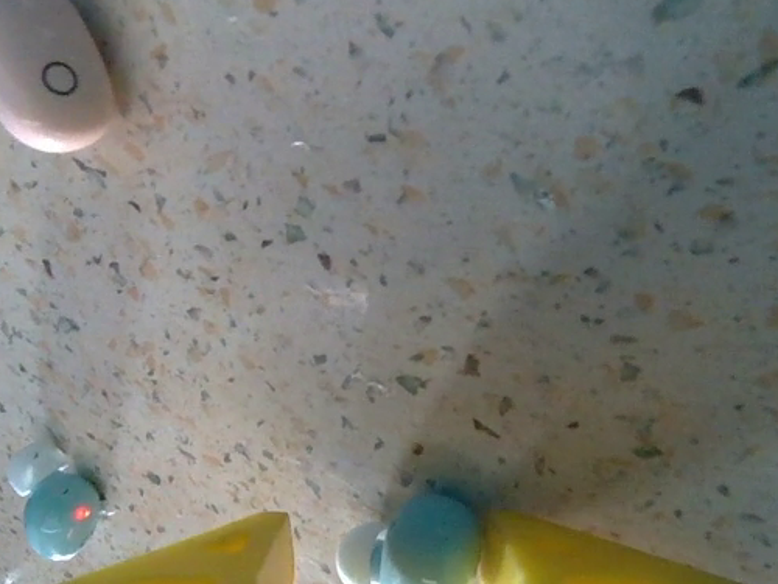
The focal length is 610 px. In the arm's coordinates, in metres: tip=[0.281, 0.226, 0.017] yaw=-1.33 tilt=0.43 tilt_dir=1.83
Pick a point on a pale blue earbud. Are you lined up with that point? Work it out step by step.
Pale blue earbud: pixel (414, 561)
Spot straight below the gripper: (386, 542)
Error right in the image ≈ 0.006 m
Error up in the image ≈ 0.005 m (as if seen from straight overhead; perspective puts the point's pixel below the landing spot)
Image right, in the arm's axes = (cos(yaw), sin(yaw)) = (cos(-1.33), sin(-1.33)) = (0.238, -0.971)
Image up, in the arm's axes = (-sin(yaw), cos(yaw)) = (0.971, 0.238)
Move = error right × image right + error up × image up = 0.006 × (0.238, -0.971) + 0.005 × (0.971, 0.238) = (0.006, -0.005) m
Goal = tip + move = (0.281, 0.226) + (0.006, -0.005) = (0.287, 0.221) m
Distance to move = √(0.006² + (-0.005)²) = 0.008 m
Lined up (within 0.02 m)? 0.008 < 0.02, so yes
